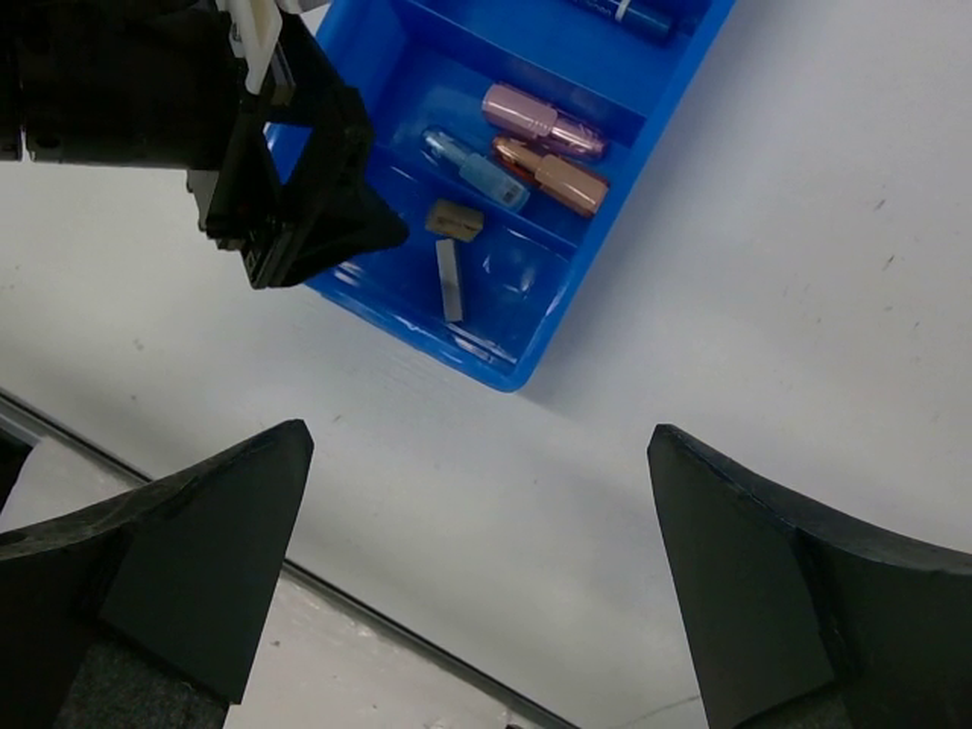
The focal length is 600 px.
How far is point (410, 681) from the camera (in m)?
0.42
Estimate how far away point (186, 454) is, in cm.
43.9
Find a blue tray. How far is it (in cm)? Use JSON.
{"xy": [422, 59], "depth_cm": 40.4}
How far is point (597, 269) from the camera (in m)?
0.40
